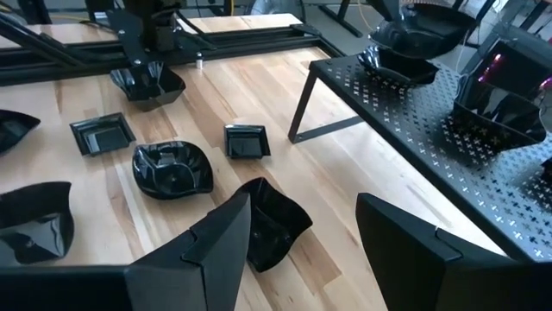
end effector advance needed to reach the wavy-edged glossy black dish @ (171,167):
22.7 cm.
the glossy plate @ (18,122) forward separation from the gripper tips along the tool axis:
23.7 cm.
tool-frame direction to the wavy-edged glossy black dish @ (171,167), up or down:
Down.
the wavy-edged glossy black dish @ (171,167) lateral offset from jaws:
14.9 cm left.
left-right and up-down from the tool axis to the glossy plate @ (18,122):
33.5 cm left / 2.6 cm down.
